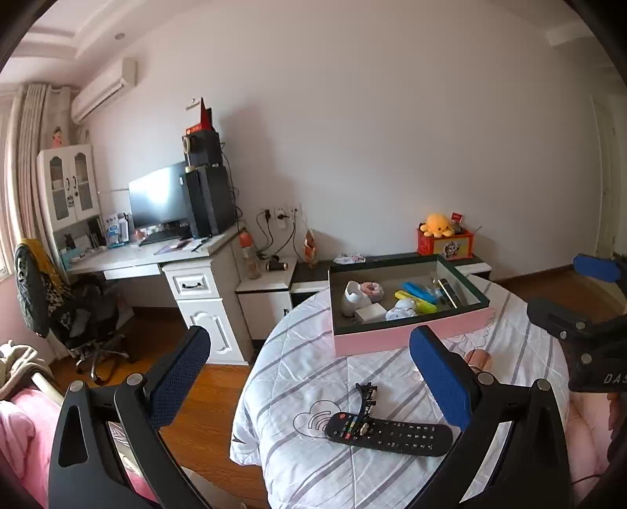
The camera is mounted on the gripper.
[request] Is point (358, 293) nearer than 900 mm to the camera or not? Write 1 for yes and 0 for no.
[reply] 1
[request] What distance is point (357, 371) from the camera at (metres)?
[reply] about 0.319 m
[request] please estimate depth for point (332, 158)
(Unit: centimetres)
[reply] about 132.1 cm
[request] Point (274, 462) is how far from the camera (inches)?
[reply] about 8.1 in
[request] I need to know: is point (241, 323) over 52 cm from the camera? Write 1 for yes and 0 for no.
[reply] 1
